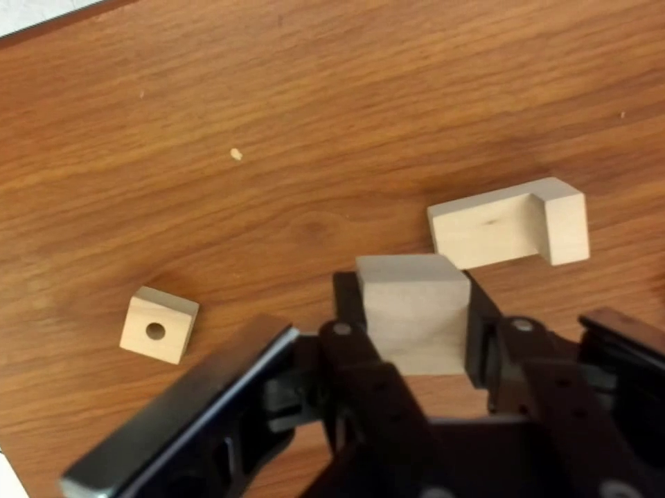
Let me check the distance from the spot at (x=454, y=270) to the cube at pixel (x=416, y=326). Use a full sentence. Measured point to point, the spot at (x=454, y=270) and the cube at pixel (x=416, y=326) are 2.3 centimetres apart.
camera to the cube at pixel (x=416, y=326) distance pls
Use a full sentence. The distance from the camera to the cube at pixel (x=416, y=326) is 15.0 centimetres.
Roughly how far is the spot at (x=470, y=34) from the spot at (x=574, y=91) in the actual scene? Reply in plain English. Straight-line distance, the spot at (x=470, y=34) to the spot at (x=574, y=91): 5.0 centimetres.
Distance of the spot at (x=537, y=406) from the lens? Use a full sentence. The distance between the lens and the spot at (x=537, y=406) is 9.3 centimetres.
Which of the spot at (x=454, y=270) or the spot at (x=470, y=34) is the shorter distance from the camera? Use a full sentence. When the spot at (x=454, y=270) and the spot at (x=470, y=34) are compared by distance to the camera, the closer is the spot at (x=454, y=270).
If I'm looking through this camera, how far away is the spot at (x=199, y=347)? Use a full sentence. Along the camera's viewing axis, the spot at (x=199, y=347) is 26.2 centimetres out.
